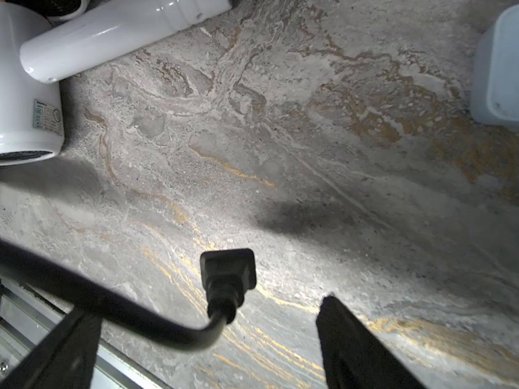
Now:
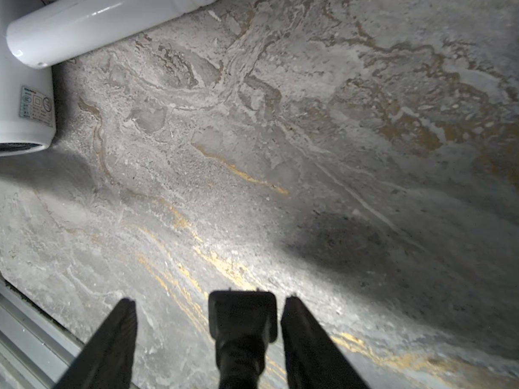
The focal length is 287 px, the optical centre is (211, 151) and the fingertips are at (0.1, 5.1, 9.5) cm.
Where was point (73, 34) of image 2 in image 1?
[80, 51]
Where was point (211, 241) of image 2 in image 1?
[209, 231]
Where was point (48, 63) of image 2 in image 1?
[57, 78]
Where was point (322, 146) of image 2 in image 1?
[302, 143]
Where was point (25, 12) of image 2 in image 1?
[36, 33]
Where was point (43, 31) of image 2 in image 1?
[52, 50]
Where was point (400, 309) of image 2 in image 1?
[372, 280]
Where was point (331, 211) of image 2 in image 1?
[312, 199]
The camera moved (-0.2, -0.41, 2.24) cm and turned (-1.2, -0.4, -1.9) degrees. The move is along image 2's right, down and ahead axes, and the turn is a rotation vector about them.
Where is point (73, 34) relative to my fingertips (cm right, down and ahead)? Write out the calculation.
Same point in image 1: (80, 51)
Lens distortion: small
Without the rotation = (80, 51) rotated by (1.2, 0.4, 1.9) degrees = (85, 40)
Disparity in x = 85 - 73 = 12 px
Pixels from centre = 85 - 211 = -126 px
Depth = (focal length * move right - pixels from centre * move ahead) / disparity = (287 * (-0.2) - (-126) * 2.24) / 12 = (-57.4 - (-282.24)) / 12 = 224.84 / 12 = 18.7 cm
Right of the camera ≈ -9.0 cm
Down from the camera ≈ -7.2 cm
Offset = (right, down, depth) - fingertips = (-9.0, -7.2, 18.7) - (0.1, 5.1, 9.5) = (-9.1, -12.3, 9.2) cm
Would closing now pinch that exact spot? no
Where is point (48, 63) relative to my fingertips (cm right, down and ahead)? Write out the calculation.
Same point in image 1: (57, 78)
Lens distortion: small
Without the rotation = (57, 78) rotated by (1.2, 0.4, 1.9) degrees = (61, 67)
Disparity in x = 61 - 48 = 13 px
Pixels from centre = 61 - 211 = -150 px
Depth = (focal length * move right - pixels from centre * move ahead) / disparity = (287 * (-0.2) - (-150) * 2.24) / 13 = (-57.4 - (-336)) / 13 = 278.6 / 13 = 21.4 cm
Right of the camera ≈ -12.1 cm
Down from the camera ≈ -6.1 cm
Offset = (right, down, depth) - fingertips = (-12.1, -6.1, 21.4) - (0.1, 5.1, 9.5) = (-12.2, -11.2, 11.9) cm
Would closing now pinch that exact spot? no
